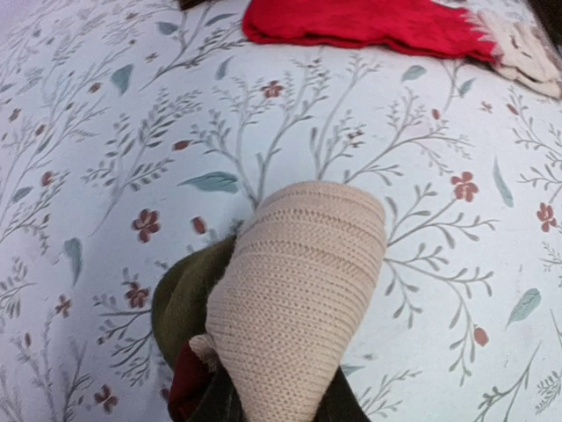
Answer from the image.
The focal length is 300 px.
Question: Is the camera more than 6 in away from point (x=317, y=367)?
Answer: Nope.

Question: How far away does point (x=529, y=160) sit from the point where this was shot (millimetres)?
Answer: 144 mm.

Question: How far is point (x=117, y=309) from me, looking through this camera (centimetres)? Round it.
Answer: 13 cm.

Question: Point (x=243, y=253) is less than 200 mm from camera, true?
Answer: Yep.

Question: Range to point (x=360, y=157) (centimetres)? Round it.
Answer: 15 cm.

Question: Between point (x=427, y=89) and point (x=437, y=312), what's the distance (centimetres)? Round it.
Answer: 13 cm.

